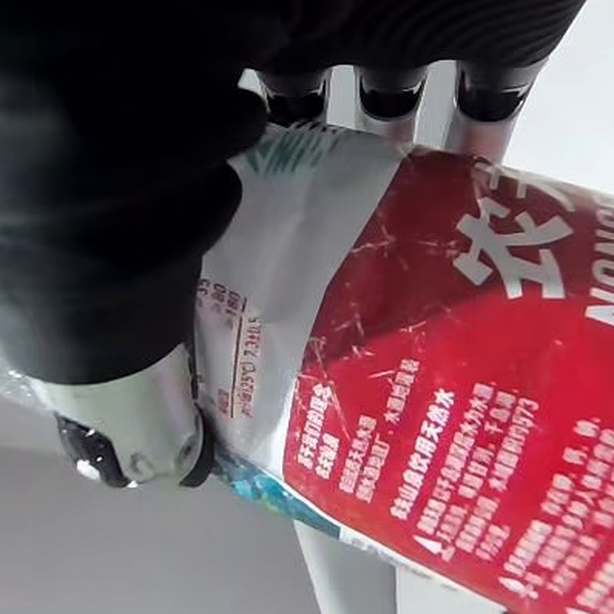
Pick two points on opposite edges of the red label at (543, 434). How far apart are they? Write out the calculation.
True span ~ 7.1 cm
Endpoints: (496, 601), (611, 199)
Span in pixels = sqrt((611 - 496)**2 + (601 - 199)**2) = 418 px
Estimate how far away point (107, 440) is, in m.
0.07
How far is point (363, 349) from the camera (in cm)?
7.3
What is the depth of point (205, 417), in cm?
8.1
